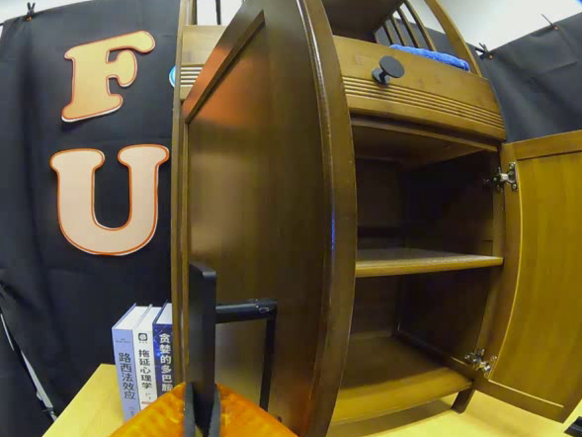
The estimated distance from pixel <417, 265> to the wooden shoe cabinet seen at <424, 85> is 31.9 cm.
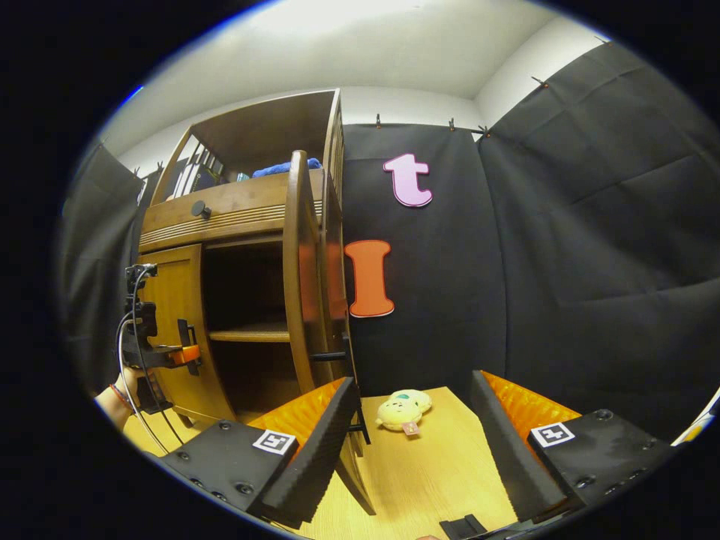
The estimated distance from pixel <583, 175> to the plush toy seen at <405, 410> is 103.6 cm.
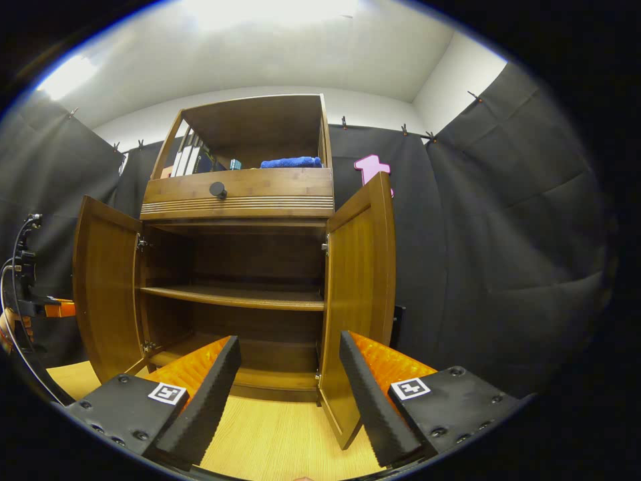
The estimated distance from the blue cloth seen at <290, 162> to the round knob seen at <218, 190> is 23.3 cm.
